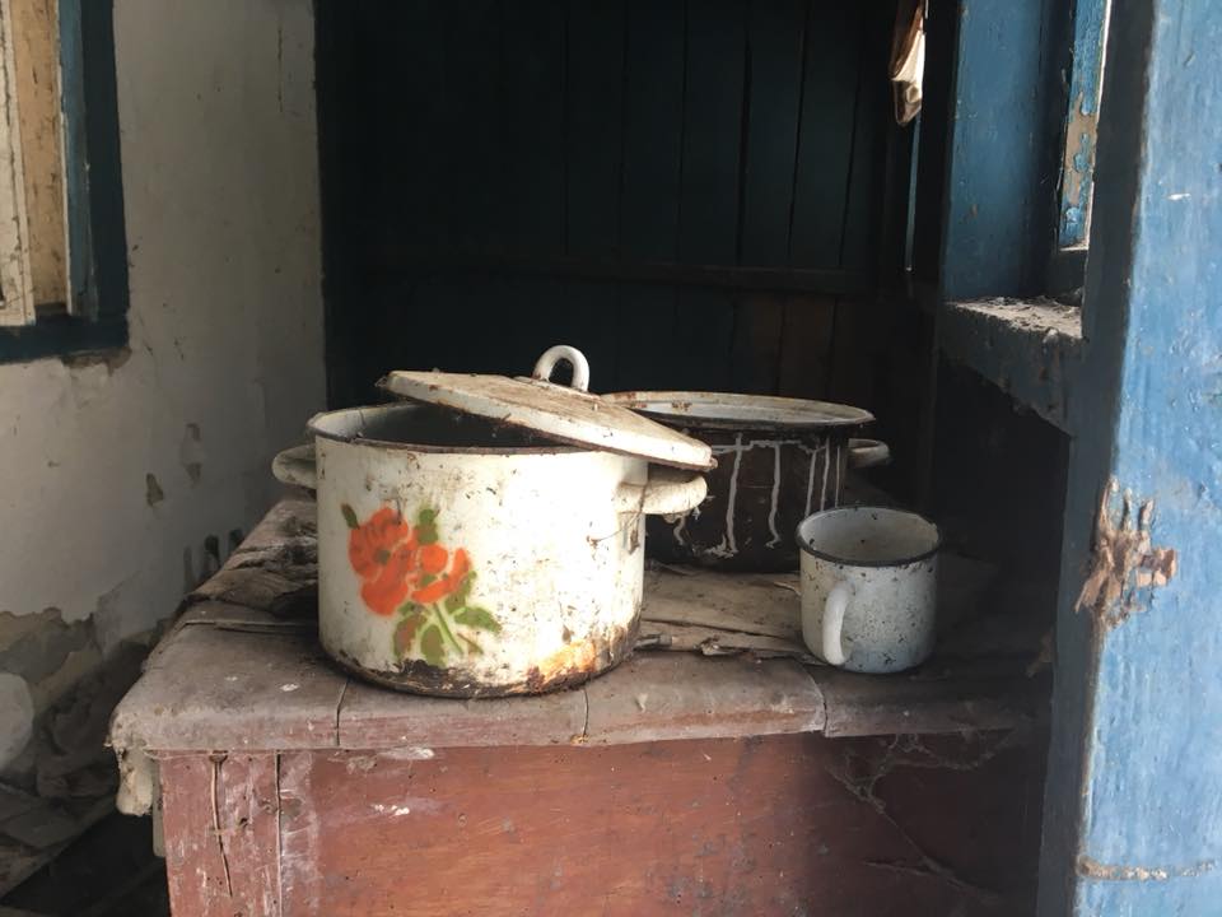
The camera is separated from the enamel pot lid at (554,410) by 102 cm.
The white enamel mug at (868,587) and the white enamel pot at (476,549) are 26 cm apart.
Along the camera's viewing axis, the white enamel pot at (476,549) is 103 cm out.
The spot at (415,501) has a depth from the camera of 103 cm.
The image puts the spot at (1166,457) at a depth of 92 cm.
